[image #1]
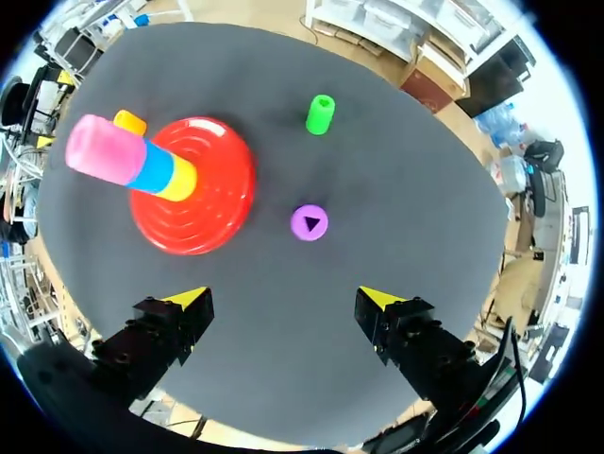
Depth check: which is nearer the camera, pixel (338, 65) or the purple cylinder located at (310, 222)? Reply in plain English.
Pixel (338, 65) and the purple cylinder located at (310, 222) differ in depth, and the closer of them is the purple cylinder located at (310, 222).
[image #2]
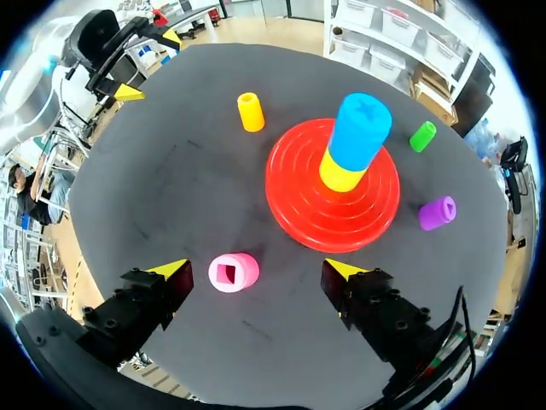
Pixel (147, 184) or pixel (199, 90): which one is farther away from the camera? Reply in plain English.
Of pixel (147, 184) and pixel (199, 90), the one sitting further away is pixel (199, 90).
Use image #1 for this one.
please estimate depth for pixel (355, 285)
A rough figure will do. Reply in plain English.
Along the camera's viewing axis, pixel (355, 285) is 228 mm out.
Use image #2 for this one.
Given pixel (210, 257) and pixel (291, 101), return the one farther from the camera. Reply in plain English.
Comparing pixel (291, 101) and pixel (210, 257), the more distant object is pixel (291, 101).
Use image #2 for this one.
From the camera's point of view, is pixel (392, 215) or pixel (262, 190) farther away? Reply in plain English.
Checking pixel (262, 190) against pixel (392, 215), the farther from the camera turns out to be pixel (262, 190).
